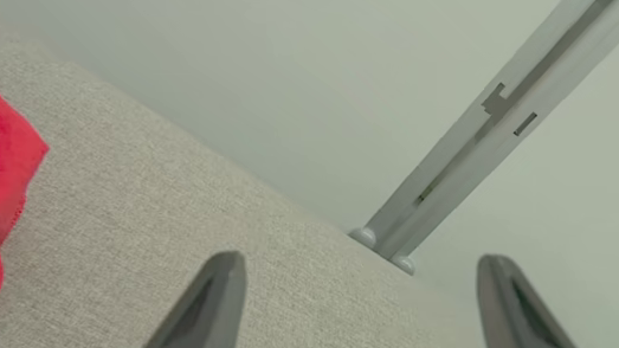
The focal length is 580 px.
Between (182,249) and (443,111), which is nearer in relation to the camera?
(182,249)

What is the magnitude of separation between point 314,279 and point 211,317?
0.970ft

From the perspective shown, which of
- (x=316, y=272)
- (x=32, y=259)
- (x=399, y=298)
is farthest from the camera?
(x=399, y=298)

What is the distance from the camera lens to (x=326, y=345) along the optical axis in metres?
0.327

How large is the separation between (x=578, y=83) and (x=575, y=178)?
0.123 m

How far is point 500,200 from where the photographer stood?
0.752 m

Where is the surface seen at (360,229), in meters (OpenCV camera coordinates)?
(0.071, 0.075, 0.794)

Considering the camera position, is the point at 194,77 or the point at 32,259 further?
the point at 194,77

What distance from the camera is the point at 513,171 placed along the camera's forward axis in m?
0.734

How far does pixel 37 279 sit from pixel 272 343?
0.119m

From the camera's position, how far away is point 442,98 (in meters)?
0.710

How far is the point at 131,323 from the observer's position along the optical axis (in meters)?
0.264

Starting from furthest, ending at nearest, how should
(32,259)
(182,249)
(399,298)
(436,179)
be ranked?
1. (436,179)
2. (399,298)
3. (182,249)
4. (32,259)

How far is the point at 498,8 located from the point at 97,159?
0.493 m

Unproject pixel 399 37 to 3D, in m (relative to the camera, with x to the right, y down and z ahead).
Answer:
(0.105, -0.156, 0.685)

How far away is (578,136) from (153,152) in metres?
0.535

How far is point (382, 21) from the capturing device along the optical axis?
0.680 m

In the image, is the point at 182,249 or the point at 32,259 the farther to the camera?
the point at 182,249

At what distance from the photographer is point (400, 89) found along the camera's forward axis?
71.0cm

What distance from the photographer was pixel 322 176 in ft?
2.525

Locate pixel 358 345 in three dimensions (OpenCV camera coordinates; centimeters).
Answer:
(3.0, 10.4, 34.5)

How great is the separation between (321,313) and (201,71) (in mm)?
448

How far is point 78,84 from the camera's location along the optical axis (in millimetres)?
418
